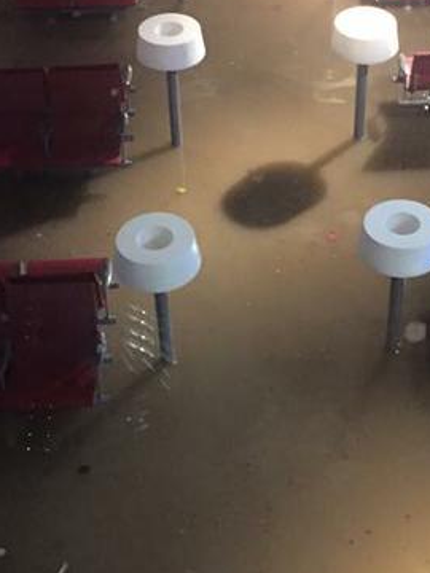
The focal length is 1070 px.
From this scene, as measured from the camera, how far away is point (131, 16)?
11.6 meters

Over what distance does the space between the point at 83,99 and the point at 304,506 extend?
14.2ft

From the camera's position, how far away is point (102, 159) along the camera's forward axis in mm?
9399

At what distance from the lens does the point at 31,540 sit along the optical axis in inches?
273

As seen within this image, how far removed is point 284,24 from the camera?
11.5 meters

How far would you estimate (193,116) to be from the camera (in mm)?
10257

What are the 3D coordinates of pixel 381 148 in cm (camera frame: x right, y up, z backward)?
(153, 126, -976)

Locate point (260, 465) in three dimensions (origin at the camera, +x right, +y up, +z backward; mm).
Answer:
(307, -1203, -7249)

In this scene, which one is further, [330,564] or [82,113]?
[82,113]

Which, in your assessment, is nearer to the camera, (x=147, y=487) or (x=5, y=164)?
(x=147, y=487)

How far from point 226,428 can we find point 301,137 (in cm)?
346

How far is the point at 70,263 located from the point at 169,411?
4.55 ft

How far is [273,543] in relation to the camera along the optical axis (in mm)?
6826

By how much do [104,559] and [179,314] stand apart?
2166mm

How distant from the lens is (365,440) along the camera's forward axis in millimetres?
7363

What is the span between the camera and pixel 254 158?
9.72 m

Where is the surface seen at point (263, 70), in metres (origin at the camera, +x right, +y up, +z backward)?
(0.49, 2.18, -10.80)

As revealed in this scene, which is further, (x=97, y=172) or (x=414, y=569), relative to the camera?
(x=97, y=172)

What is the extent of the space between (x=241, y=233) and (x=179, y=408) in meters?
1.92

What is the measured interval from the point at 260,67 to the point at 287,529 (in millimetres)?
5462

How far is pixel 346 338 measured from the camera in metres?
8.04
